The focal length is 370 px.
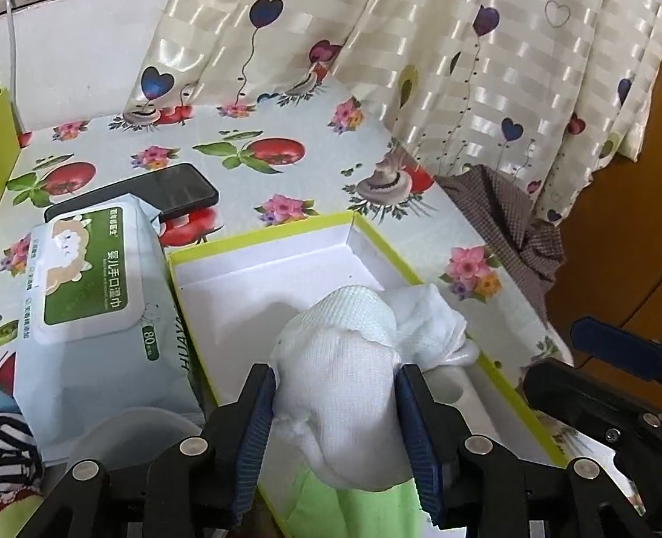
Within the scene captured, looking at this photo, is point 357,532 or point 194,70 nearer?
point 357,532

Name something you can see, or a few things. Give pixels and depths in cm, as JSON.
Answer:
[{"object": "wet wipes pack", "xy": [91, 298], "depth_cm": 15.8}, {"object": "open box", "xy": [273, 261], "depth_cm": 28.5}, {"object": "green cloth", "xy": [370, 527], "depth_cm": 15.1}]

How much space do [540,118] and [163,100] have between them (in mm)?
666

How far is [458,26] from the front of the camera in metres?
0.425

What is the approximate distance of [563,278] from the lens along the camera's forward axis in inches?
34.12

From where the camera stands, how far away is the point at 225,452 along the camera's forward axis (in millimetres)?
75

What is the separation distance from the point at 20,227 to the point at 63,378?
9.14 inches

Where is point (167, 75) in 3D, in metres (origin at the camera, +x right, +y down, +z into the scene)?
(-0.212, -0.254, 0.405)

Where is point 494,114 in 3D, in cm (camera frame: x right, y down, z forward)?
(32.1, -30.6, 63.9)

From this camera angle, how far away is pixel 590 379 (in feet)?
0.323

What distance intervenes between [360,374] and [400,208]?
0.273 m

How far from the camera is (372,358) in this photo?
0.112 metres

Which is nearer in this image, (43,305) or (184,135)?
(43,305)

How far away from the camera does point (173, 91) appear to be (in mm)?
430

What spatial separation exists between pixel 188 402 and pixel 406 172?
30.1 centimetres

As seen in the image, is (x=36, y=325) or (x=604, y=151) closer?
(x=36, y=325)

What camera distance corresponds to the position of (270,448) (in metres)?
0.185

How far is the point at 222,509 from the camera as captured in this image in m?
0.062
